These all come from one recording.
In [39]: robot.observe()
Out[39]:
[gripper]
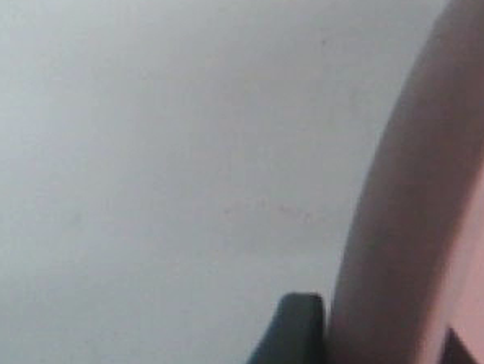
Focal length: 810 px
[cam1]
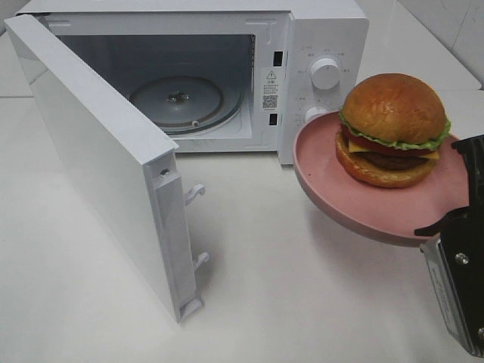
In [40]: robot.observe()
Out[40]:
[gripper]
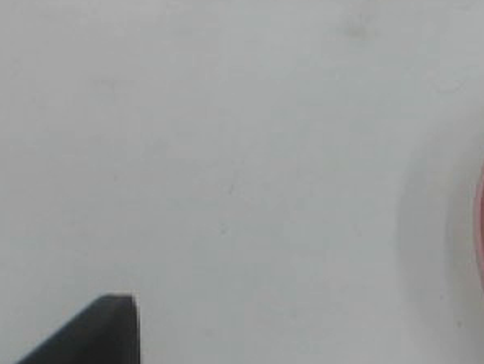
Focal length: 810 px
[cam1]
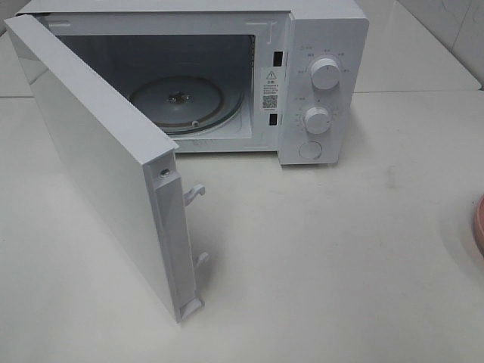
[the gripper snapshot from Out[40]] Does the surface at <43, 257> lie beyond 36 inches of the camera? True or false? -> False
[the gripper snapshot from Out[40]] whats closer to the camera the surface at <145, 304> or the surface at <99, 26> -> The surface at <145, 304>
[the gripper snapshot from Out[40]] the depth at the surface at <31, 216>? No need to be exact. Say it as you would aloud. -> Seventeen inches
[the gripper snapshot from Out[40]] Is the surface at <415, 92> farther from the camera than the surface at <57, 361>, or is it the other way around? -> The surface at <415, 92>
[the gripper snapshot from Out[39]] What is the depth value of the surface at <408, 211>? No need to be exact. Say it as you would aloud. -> Three inches
